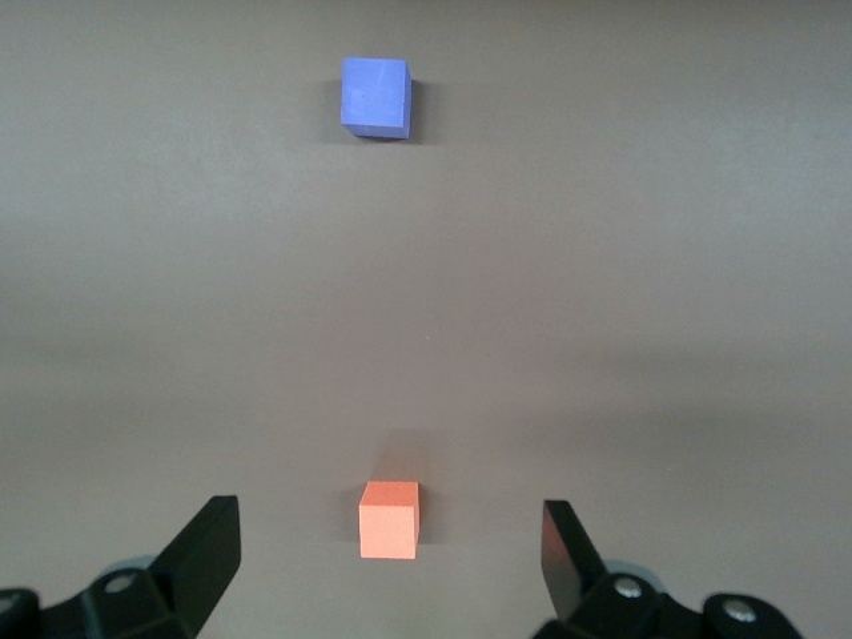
**Which one is more in the foreground, the orange block at x=389, y=509 or the blue block at x=377, y=85? Tell me briefly.**
the blue block

**Is the width of the orange block at x=389, y=509 above 10 cm?**
No.

